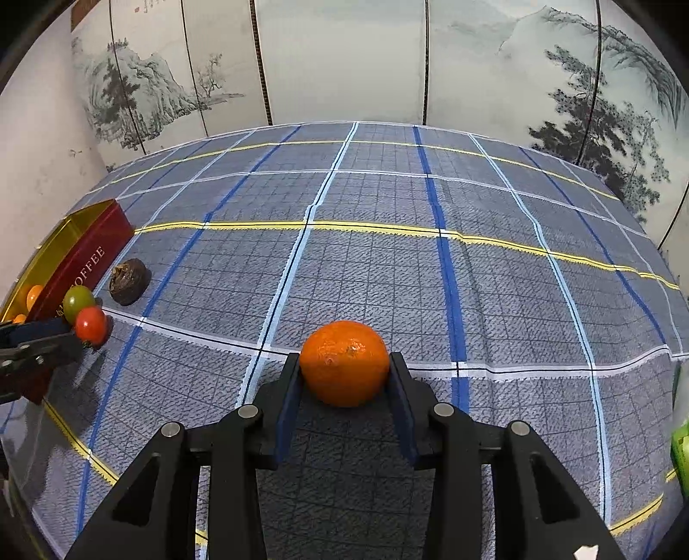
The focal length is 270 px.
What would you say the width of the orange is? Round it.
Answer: 0.04 meters
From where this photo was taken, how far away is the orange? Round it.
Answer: 0.10 meters
